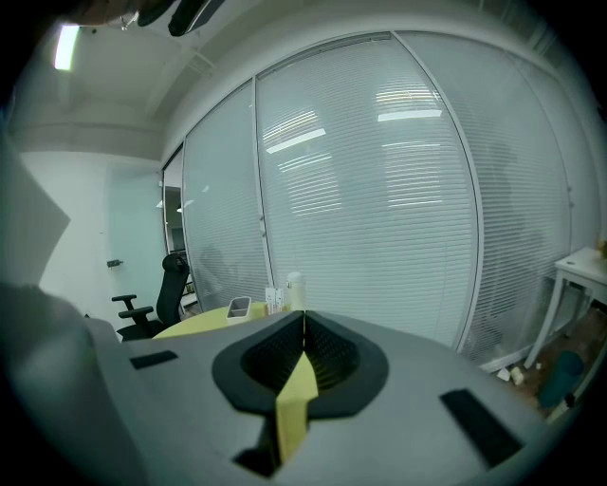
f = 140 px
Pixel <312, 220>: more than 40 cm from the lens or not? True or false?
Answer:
True.
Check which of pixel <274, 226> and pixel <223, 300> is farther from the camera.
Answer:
pixel <223, 300>
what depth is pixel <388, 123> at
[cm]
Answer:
40.2
